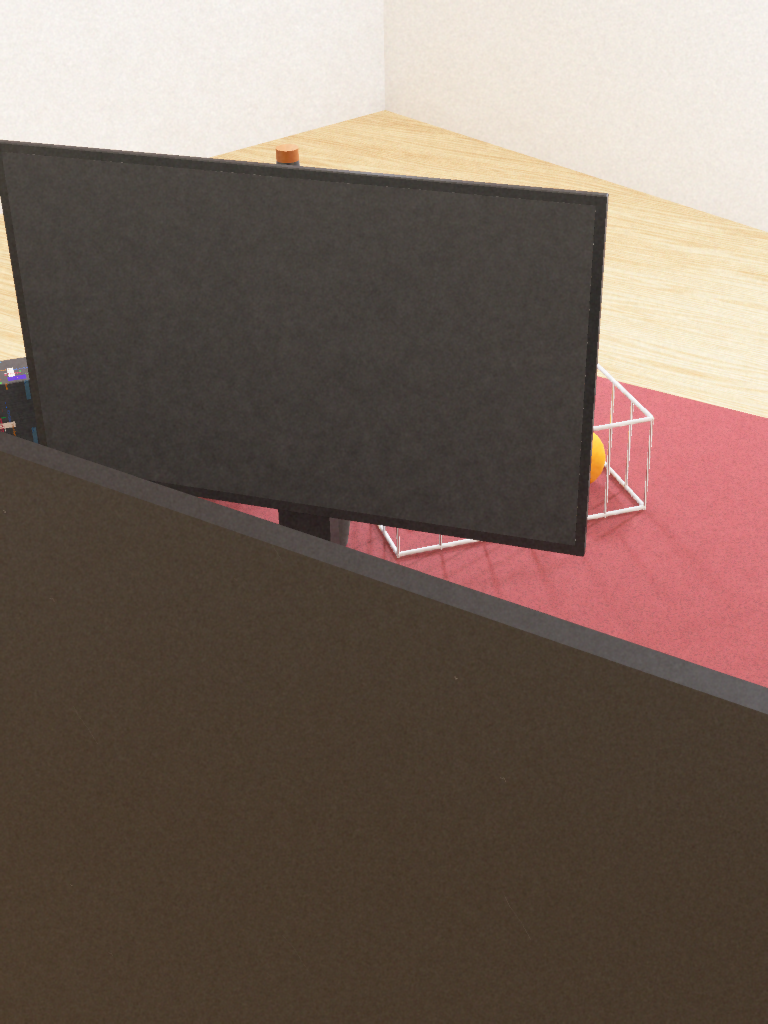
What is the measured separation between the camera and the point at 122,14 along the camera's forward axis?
181.99 inches

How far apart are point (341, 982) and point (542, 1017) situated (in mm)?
167

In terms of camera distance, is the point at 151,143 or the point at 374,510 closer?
the point at 374,510

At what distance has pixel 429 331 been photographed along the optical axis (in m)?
1.31

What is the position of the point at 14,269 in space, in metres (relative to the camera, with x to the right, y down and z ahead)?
(-0.356, -0.234, 1.418)

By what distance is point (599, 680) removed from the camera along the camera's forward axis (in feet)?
2.54

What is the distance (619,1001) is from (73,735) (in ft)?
1.43

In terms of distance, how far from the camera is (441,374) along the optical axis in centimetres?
133.2

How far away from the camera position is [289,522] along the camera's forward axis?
1484 millimetres

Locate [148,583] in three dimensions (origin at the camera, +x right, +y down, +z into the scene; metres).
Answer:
(-0.151, 0.046, 0.946)

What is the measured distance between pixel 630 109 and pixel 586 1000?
406.5 cm

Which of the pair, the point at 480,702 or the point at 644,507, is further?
the point at 644,507

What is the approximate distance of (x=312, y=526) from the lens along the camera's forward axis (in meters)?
1.48

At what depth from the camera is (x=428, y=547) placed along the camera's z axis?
1667mm

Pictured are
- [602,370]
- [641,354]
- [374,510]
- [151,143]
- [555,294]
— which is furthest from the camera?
[151,143]

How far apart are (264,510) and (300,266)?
0.49 metres

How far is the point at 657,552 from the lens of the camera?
1661 millimetres
